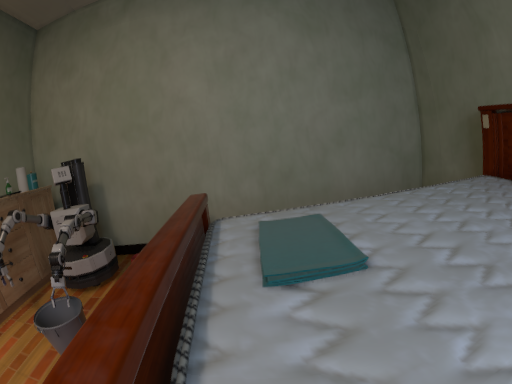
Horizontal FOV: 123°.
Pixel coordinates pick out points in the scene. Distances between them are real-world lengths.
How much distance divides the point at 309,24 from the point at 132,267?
92.64 inches

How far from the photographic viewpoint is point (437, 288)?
0.36m

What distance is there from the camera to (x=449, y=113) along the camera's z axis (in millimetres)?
1629

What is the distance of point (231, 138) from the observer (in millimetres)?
1944

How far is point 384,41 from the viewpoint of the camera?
6.228 ft

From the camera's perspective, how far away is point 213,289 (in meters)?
0.51

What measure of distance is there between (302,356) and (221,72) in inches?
79.74

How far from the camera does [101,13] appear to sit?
1564 millimetres

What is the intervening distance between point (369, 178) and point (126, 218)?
2339 millimetres

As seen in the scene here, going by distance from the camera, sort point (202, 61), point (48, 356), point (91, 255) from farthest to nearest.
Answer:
point (202, 61), point (91, 255), point (48, 356)

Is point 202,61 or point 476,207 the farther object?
point 202,61

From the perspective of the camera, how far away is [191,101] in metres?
1.85

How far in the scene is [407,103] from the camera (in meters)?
2.04

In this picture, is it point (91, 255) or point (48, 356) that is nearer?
point (48, 356)

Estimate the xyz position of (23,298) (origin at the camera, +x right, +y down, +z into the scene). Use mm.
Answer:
(-1785, 818, 1059)

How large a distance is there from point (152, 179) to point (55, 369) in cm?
195.4

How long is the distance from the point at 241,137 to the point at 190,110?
19.44 inches

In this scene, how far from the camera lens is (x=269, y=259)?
586 mm

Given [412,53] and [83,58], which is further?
[412,53]

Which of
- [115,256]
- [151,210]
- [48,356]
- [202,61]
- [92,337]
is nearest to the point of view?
[92,337]

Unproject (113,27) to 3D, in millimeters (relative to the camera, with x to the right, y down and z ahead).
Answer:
(-1382, -1596, 1621)

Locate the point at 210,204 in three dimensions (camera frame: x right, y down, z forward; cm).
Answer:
(-39.3, 10.8, 202.3)

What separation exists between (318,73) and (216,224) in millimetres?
1679
